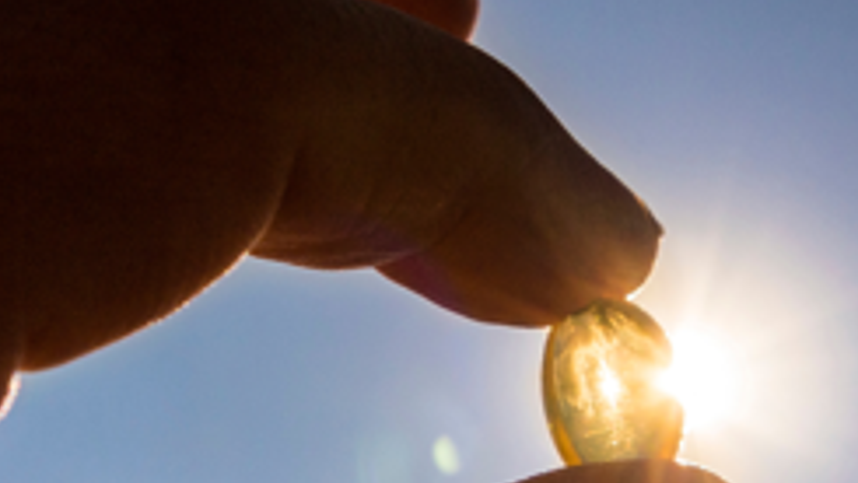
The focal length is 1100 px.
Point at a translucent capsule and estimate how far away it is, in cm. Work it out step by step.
Pixel: (611, 386)
Opposite edges: (597, 302), (621, 456)
Size in the image = sqrt((621 - 597)**2 + (456 - 302)**2) = 156 px
Physical size ~ 1.3 cm
Depth = focal length * physical size / size in the image = 1100 * 1.3 / 156 = 9.2 cm
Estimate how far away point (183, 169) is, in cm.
5.4
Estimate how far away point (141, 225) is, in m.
0.05
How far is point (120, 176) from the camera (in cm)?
5.2
